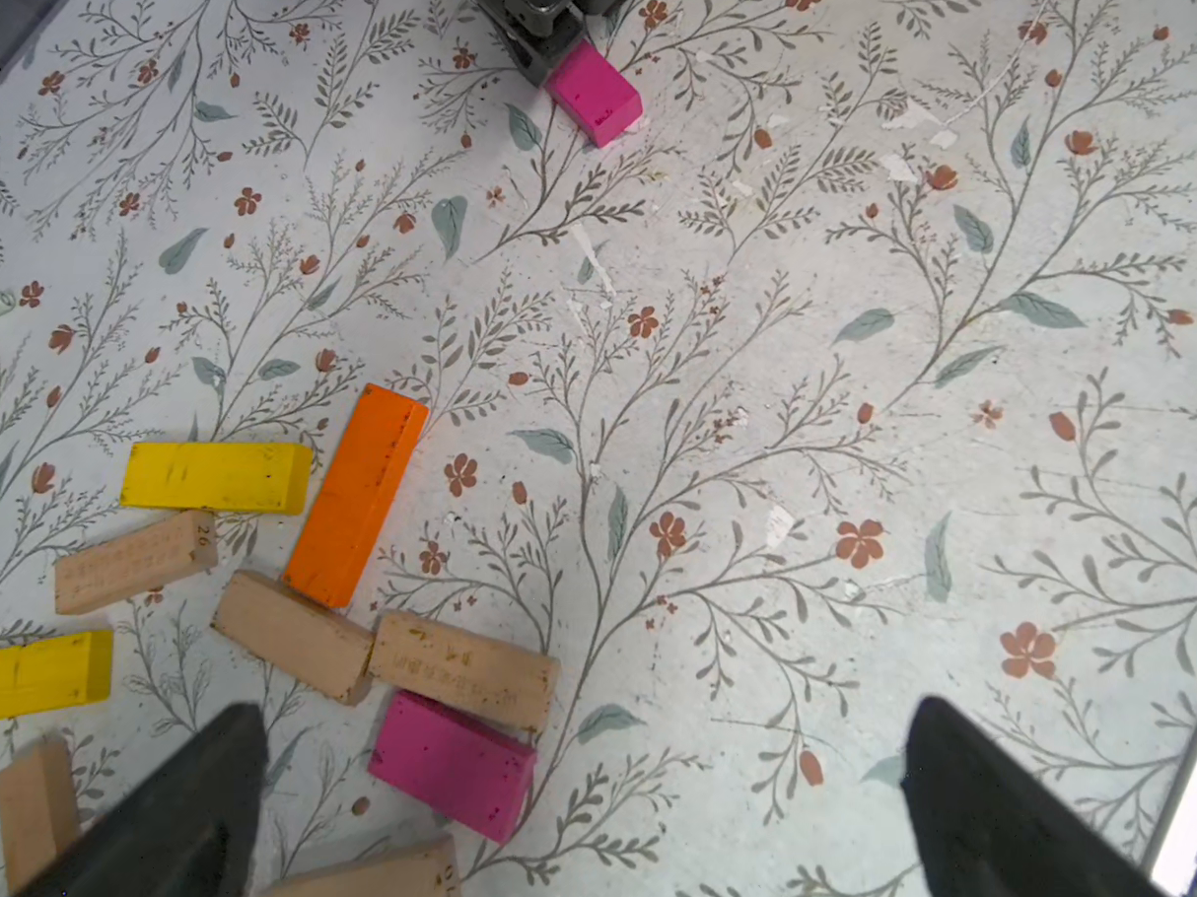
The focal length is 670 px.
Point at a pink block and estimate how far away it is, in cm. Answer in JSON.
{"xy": [446, 760], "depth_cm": 25.3}
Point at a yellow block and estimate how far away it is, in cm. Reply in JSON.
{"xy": [222, 476], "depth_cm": 30.7}
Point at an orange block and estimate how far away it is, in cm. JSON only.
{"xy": [387, 423], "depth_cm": 29.8}
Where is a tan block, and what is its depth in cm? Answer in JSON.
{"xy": [308, 641], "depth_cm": 27.7}
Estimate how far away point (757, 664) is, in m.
0.251
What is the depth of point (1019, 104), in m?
0.292
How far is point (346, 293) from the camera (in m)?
0.338
